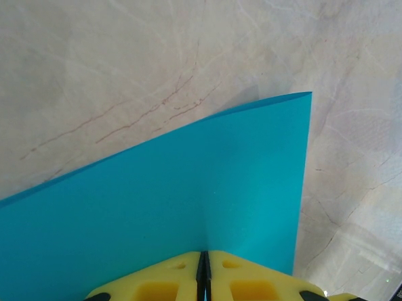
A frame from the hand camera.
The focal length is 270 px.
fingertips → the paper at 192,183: 3 cm
